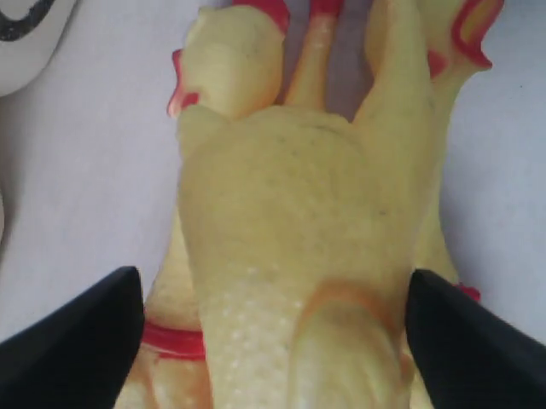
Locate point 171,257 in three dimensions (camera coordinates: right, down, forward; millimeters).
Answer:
(-39, 28, 163)

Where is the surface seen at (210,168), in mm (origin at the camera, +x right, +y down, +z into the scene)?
(-17, -5, 117)

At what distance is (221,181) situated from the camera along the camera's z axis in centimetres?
11.4

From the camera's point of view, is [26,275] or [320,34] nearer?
[320,34]

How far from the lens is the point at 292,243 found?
0.11 meters

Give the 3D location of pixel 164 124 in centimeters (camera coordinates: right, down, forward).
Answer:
(-5.7, -3.2, 22.3)

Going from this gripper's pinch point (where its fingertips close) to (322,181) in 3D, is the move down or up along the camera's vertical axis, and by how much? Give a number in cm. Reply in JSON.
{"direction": "up", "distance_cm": 3.3}

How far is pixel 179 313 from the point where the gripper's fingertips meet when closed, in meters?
0.06

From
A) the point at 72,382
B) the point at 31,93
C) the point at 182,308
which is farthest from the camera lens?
the point at 31,93

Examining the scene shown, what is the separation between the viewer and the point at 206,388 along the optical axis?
15.0 centimetres

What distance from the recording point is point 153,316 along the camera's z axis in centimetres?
16.0

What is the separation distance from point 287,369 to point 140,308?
4.4cm

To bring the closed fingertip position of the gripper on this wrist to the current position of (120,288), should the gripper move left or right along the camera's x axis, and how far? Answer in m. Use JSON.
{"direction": "left", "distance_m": 0.038}

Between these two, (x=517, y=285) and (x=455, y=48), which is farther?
(x=517, y=285)

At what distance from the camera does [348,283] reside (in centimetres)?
10.9

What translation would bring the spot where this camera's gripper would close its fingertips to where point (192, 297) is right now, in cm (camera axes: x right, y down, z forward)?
(-3.2, 1.0, 3.9)

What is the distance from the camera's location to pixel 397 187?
0.12m

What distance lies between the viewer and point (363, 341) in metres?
0.11

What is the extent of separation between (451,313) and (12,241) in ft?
0.76

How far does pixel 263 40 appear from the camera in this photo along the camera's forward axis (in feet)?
0.59

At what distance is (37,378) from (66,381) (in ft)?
0.04

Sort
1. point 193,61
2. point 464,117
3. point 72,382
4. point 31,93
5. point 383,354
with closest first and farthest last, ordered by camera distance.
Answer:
point 72,382
point 383,354
point 193,61
point 464,117
point 31,93

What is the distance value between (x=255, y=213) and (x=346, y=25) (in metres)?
0.14

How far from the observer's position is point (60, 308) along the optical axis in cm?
9.1

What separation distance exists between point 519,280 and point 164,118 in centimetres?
19.6

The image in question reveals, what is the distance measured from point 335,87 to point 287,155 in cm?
11.1

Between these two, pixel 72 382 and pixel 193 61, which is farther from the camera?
pixel 193 61
